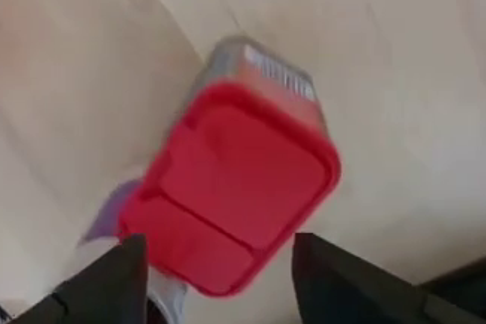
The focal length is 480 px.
[request] The red-lidded container seen at 237,182: nearer than 0.02 meters to the end effector's fingertips?
a) No b) Yes
[reply] a)
